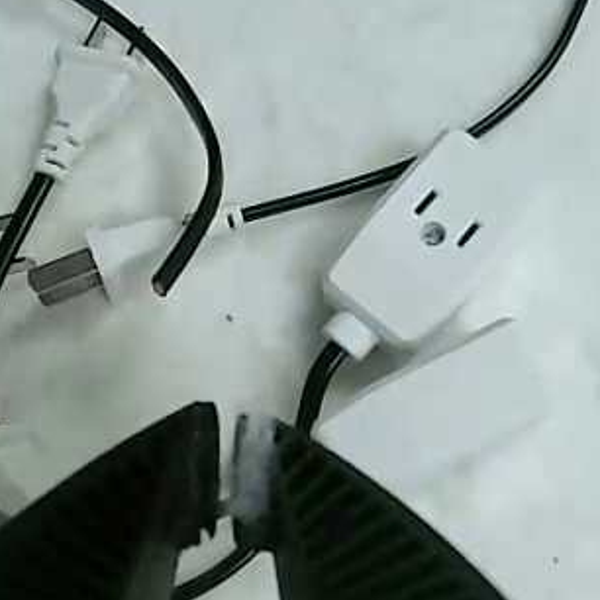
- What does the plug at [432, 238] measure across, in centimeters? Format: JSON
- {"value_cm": 2.9}
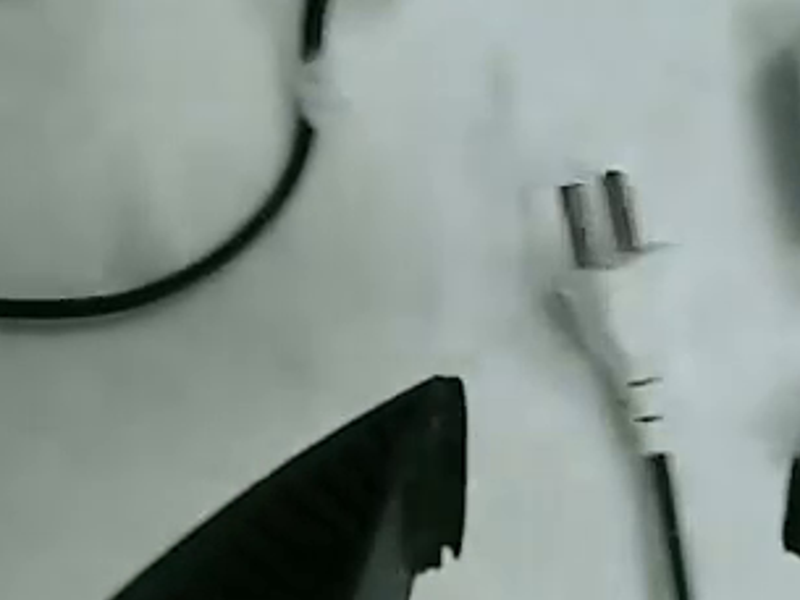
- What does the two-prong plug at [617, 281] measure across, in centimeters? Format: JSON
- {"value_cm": 1.9}
